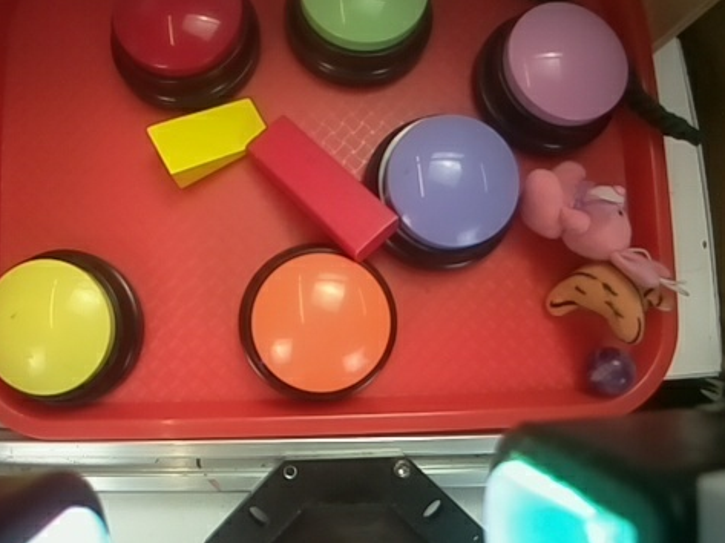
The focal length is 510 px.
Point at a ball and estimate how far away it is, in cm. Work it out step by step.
Location: (610, 368)
Endpoints: (612, 347), (612, 396)
Apparent span = 396 - 347 = 49 px
True span ≈ 2.8 cm
Depth = focal length × true span / apparent span = 510 × 2.8 / 49 = 29.1 cm
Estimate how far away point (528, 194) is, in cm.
26.8
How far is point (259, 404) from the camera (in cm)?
29.4
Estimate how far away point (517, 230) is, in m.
0.301
